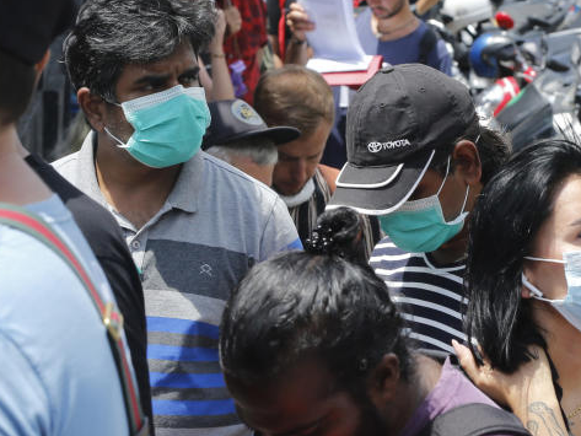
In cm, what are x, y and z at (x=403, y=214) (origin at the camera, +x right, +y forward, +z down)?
(28, 331, -1)

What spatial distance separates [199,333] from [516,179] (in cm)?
82

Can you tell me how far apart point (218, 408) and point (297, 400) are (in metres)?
1.05

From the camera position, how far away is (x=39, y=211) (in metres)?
1.60

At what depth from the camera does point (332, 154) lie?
5.61m

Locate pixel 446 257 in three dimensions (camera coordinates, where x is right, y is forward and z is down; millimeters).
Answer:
(394, 3377, 99)

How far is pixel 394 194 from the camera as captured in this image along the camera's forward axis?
3335mm

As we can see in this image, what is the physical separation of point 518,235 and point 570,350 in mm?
272

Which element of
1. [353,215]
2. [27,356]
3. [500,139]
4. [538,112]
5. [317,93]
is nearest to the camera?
[27,356]

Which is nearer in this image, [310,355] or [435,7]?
[310,355]

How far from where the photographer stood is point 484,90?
8.20 meters

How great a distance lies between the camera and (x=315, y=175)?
14.7 feet

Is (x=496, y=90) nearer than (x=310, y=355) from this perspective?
No

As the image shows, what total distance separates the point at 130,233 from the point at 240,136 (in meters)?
0.83

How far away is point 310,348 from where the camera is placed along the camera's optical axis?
6.85 feet

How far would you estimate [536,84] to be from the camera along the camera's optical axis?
305 inches

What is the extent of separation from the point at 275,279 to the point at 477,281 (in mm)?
792

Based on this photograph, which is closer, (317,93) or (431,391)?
(431,391)

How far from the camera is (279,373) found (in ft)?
6.86

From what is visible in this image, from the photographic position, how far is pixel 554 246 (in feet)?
9.15

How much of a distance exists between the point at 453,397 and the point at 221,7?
13.9 feet

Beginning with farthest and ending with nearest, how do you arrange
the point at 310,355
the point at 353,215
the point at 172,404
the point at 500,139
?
the point at 500,139
the point at 172,404
the point at 353,215
the point at 310,355

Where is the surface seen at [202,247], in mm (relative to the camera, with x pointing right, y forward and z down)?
(-208, 3146, 69)
